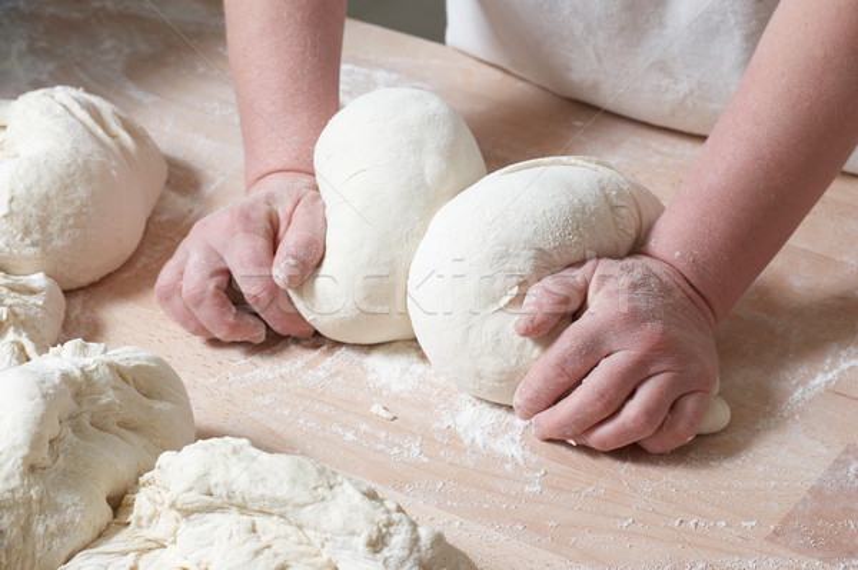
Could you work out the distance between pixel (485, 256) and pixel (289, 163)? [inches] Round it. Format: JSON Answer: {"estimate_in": 8}
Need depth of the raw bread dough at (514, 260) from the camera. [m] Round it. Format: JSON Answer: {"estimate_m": 1.05}
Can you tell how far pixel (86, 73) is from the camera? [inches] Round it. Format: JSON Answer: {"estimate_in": 57}
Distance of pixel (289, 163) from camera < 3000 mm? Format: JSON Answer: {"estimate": true}
